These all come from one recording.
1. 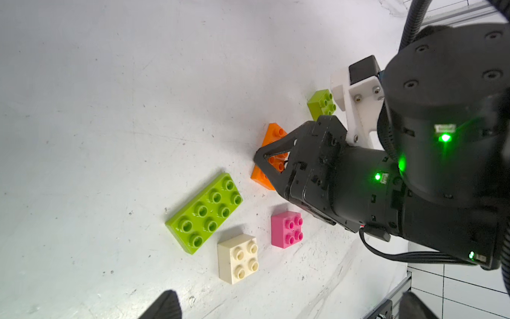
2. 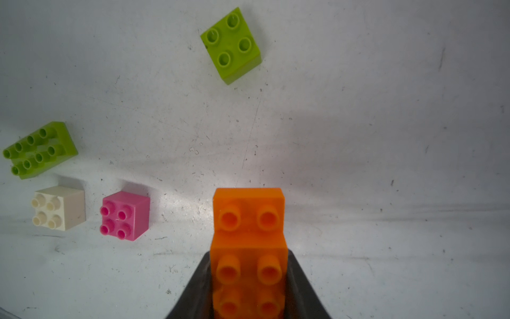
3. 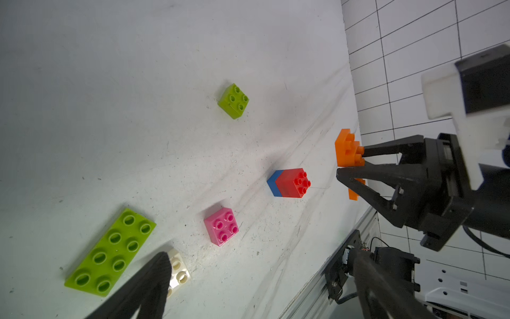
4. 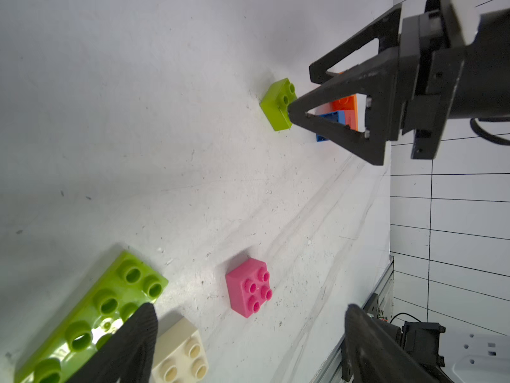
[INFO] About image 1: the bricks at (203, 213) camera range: 22.0cm
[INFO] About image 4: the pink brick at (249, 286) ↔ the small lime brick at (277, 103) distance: 15.0cm
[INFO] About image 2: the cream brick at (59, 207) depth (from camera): 16.0cm
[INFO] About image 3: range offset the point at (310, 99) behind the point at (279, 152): 9.1cm
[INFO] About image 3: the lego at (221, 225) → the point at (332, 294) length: 35.6cm
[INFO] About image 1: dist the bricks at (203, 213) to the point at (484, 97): 19.6cm
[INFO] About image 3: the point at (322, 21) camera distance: 49.9cm
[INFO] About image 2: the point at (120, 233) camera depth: 15.1cm
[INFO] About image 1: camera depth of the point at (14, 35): 15.5cm
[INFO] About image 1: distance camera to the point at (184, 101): 22.0cm
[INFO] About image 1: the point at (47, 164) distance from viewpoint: 16.5cm
